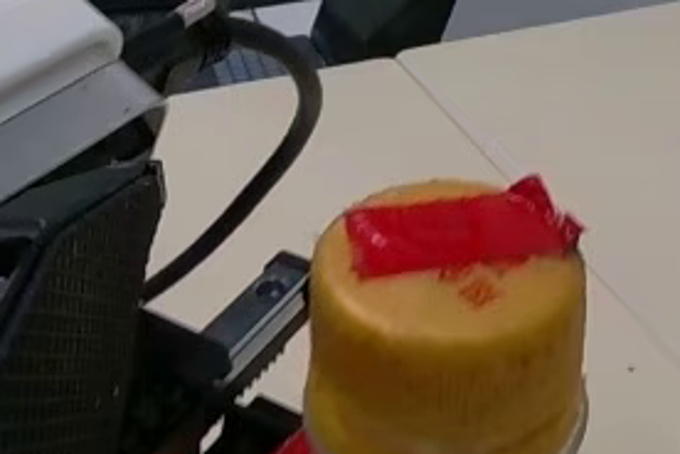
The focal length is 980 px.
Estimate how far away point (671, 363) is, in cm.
40.1
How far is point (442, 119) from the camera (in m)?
0.617
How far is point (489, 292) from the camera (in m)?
0.095
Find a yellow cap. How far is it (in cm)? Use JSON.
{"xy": [442, 393], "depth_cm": 9.2}
